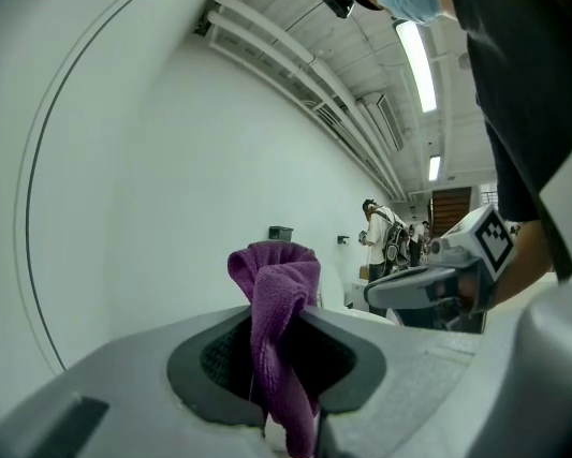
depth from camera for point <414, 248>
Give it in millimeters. About 3699 millimeters from the camera.
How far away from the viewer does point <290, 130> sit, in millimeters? Depth: 1509 millimeters.
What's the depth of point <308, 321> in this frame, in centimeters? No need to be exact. Maybe 9 centimeters.
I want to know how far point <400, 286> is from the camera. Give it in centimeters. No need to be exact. Roughly 14 centimeters.
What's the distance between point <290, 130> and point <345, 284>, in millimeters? 2043 millimeters or so.
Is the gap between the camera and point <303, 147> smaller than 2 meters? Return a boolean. true
